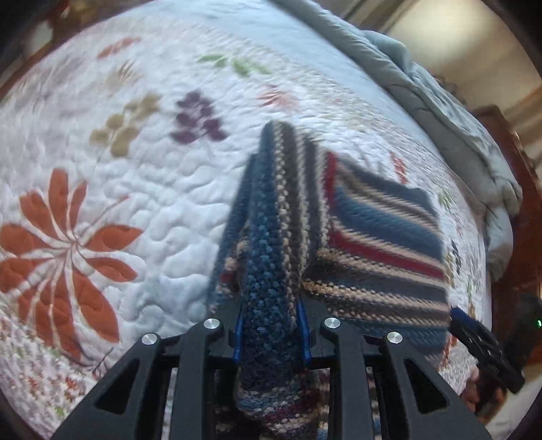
What's the z-distance of the spot at <235, 344> from the camera?
Options: 22 millimetres | 125 millimetres | 70 millimetres | 39 millimetres
Answer:
70 millimetres
Which of the spot at <347, 101> or the spot at <334, 323> is the shorter distance from the camera?
Options: the spot at <347, 101> | the spot at <334, 323>
Answer:
the spot at <334, 323>
I need to know: is the spot at <202, 279> over 200 millimetres from the camera?
Options: No | Yes
Answer:
No
Not the pixel distance, the real one: how far is the spot at <235, 344> from the spot at <138, 160>?
Options: 354 millimetres | 165 millimetres
Answer:
165 millimetres
Looking from the camera, how much further away is the spot at <407, 133> than the spot at <274, 202>?
Options: 101 millimetres | 360 millimetres | 191 millimetres | 54 millimetres
Answer:
360 millimetres
Give me the depth of the spot at <138, 160>.
Options: 148 millimetres | 266 millimetres
Answer:
148 millimetres
